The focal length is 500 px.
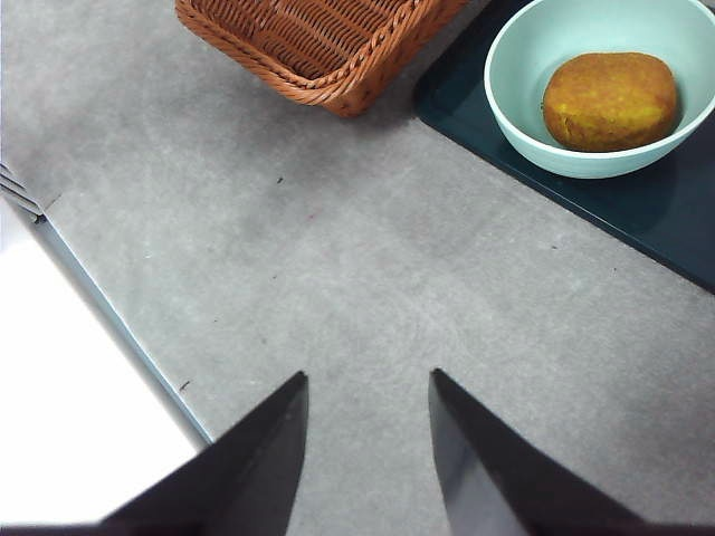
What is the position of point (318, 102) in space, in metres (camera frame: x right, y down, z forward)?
(-0.030, -0.103, 0.314)

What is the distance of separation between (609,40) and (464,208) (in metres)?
0.131

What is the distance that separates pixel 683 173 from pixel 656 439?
15.1 cm

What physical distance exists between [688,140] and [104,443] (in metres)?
0.409

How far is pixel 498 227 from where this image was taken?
1.026ft

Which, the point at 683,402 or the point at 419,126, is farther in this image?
the point at 419,126

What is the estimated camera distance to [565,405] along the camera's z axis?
26.5 centimetres

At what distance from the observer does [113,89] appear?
0.464m

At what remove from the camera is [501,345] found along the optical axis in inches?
11.23

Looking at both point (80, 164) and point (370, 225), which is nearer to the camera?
point (370, 225)

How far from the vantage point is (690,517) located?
0.764 feet

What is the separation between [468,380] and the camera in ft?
0.927

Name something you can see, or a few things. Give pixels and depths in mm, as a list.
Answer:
- mint-teal bowl (509, 67): 299 mm
- golden oval fruit (610, 102): 267 mm

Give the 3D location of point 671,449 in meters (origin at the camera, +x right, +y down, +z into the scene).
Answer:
(0.148, 0.089, 0.245)

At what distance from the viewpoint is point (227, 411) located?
1.034 ft

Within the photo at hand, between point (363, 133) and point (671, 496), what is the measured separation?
0.934ft

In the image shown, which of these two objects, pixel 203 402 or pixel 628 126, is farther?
pixel 203 402

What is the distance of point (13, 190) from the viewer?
44.8 cm
